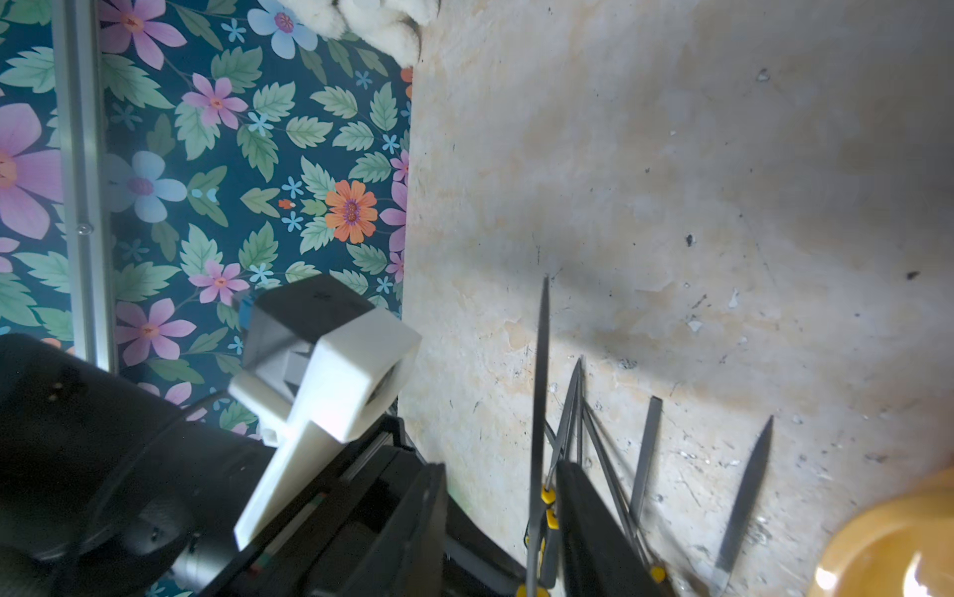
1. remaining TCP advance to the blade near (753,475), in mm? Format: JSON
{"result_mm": 53}
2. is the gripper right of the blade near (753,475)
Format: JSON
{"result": false}
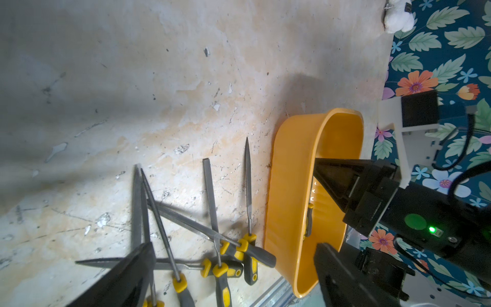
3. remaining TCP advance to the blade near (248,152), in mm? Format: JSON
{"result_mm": 129}
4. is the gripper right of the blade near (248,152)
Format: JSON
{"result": false}
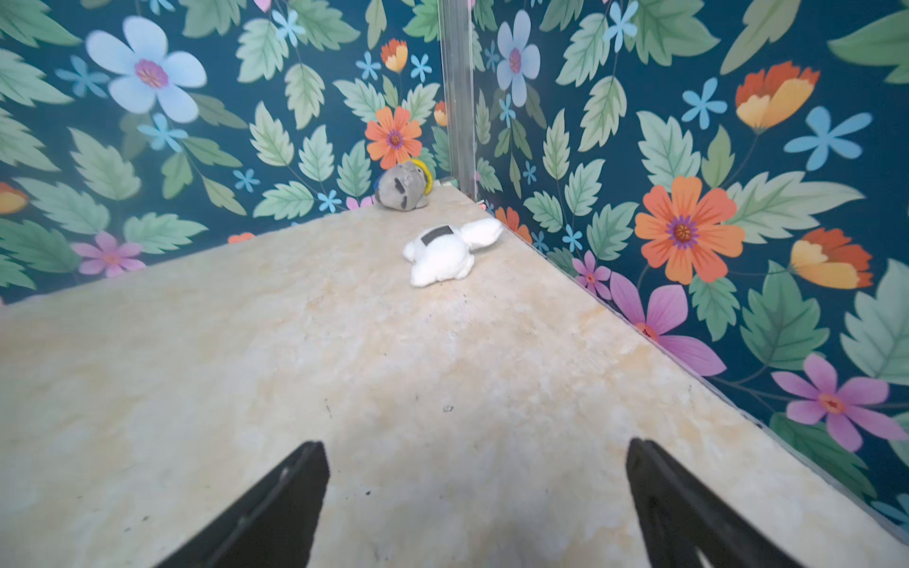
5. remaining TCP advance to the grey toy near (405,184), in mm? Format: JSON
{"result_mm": 388}
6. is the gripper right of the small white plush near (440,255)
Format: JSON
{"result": true}
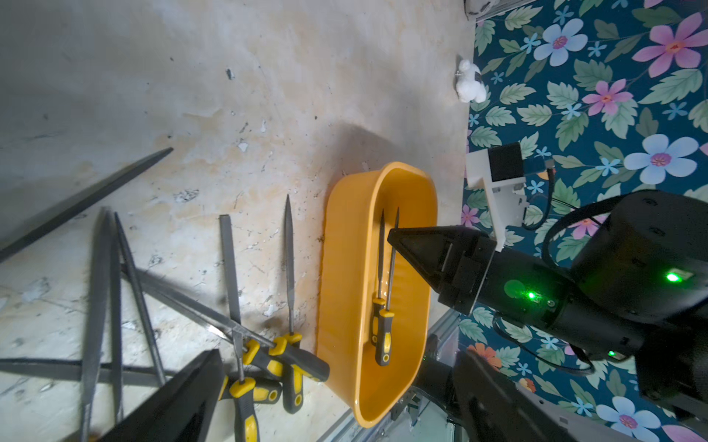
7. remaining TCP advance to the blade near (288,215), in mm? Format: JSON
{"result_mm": 141}
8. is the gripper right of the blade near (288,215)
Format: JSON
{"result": true}
